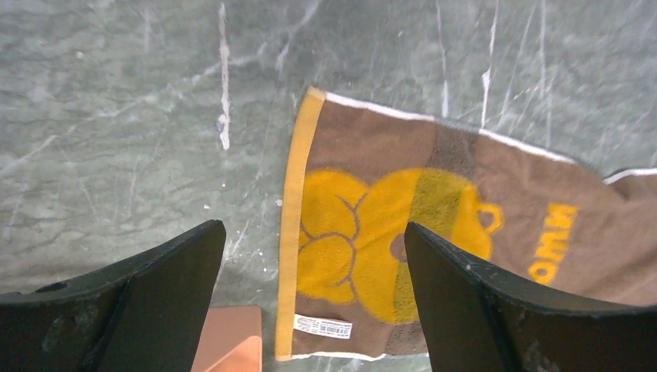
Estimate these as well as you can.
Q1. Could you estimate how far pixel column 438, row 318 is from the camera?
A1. 10.3 cm

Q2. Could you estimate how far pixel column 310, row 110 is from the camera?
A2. 26.8 cm

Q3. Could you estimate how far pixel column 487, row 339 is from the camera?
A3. 7.2 cm

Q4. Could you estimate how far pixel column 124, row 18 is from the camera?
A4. 23.0 cm

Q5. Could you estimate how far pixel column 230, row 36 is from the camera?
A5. 24.5 cm

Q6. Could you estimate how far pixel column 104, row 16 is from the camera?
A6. 22.7 cm

